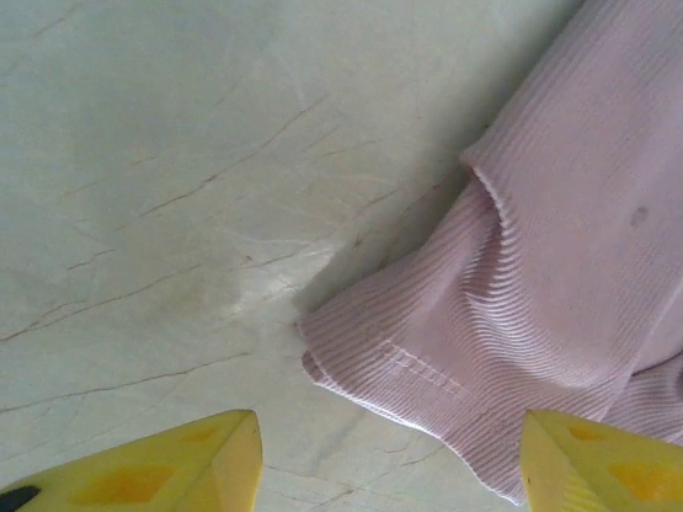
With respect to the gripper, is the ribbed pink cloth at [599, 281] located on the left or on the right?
right
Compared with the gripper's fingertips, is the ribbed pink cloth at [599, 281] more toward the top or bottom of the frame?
top
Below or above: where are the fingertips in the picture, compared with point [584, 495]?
above
